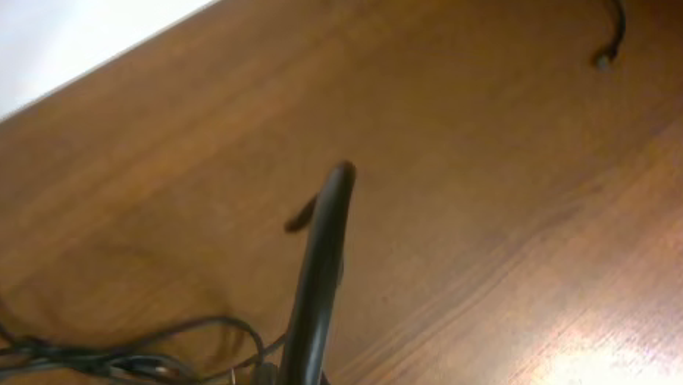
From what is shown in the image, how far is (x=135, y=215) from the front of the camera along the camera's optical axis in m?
0.428

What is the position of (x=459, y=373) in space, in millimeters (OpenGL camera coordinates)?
(105, -164, -433)

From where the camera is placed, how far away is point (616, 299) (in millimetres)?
489

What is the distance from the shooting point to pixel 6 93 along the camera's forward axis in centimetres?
41.8

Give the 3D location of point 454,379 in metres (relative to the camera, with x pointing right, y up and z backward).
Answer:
(0.101, -0.169, -0.430)

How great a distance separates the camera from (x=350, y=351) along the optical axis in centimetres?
42.1

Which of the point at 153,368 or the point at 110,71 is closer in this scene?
the point at 153,368

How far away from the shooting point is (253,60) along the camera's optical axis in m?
0.512

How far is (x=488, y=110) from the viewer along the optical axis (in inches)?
21.42

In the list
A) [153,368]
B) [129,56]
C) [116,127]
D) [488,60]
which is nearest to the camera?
[153,368]

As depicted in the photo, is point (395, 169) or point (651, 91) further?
point (651, 91)

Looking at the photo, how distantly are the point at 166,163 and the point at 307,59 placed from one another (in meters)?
0.190

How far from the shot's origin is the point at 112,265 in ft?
1.339

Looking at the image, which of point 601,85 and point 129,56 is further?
point 601,85

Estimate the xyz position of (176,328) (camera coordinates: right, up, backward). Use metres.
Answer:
(-0.143, -0.118, -0.398)

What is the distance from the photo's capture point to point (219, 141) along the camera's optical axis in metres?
0.471

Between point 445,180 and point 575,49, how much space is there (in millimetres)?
249

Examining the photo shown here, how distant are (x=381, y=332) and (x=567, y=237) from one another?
0.222 m

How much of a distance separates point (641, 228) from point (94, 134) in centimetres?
56.6

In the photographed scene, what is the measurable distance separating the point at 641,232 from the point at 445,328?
0.244 metres

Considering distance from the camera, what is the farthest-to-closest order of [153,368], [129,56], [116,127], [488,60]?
[488,60], [129,56], [116,127], [153,368]

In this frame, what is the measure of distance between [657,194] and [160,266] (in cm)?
52.2

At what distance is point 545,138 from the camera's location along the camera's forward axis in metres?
0.544
